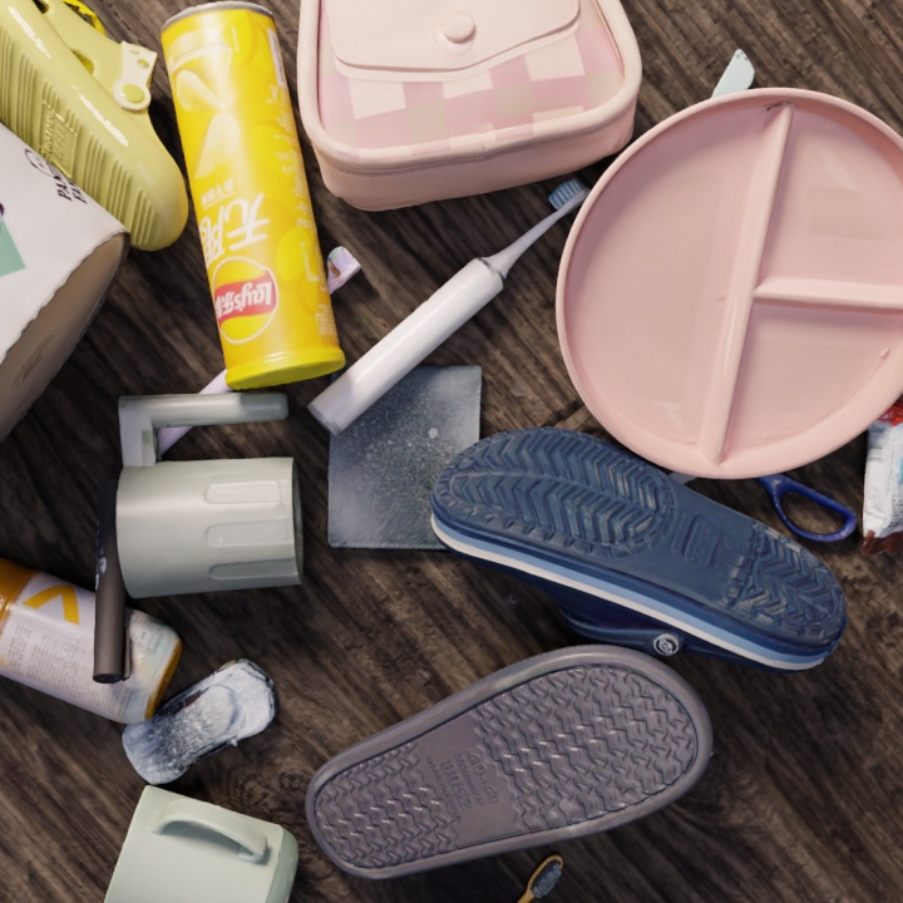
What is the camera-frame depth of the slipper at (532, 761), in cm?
72.6
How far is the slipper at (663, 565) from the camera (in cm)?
70.2
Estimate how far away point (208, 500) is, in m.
0.659
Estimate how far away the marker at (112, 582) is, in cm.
70.1
